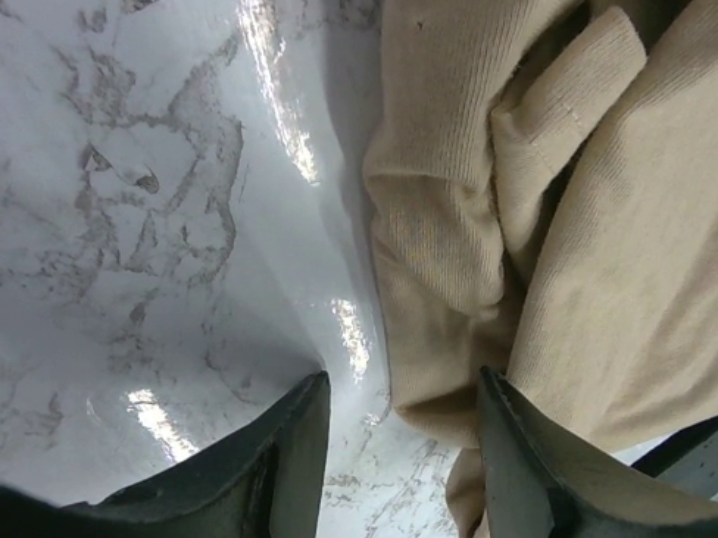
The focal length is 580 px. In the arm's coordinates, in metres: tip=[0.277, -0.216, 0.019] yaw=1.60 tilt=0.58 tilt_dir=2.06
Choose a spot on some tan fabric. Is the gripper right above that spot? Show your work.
Tan fabric: pixel (698, 263)
Going straight down, the gripper lands at: (380, 359)
Offset right in the picture ≈ 0.100 m
Offset up in the picture ≈ 0.009 m
Picture right, in the arm's axes = (cos(yaw), sin(yaw)) = (cos(1.60), sin(1.60)) = (-0.029, 1.000)
Picture up, in the arm's axes = (-sin(yaw), cos(yaw)) = (-1.000, -0.029)
Move = offset right * picture right + offset up * picture up = 0.100 * (-0.029, 1.000) + 0.009 * (-1.000, -0.029) = (-0.012, 0.100) m
New position = tip + move = (0.277, -0.216) + (-0.012, 0.100) = (0.265, -0.116) m
Length of the move = sqrt((-0.012)^2 + 0.100^2) = 0.101 m
Lined up (within 0.02 m)? 0.101 >= 0.02, so no
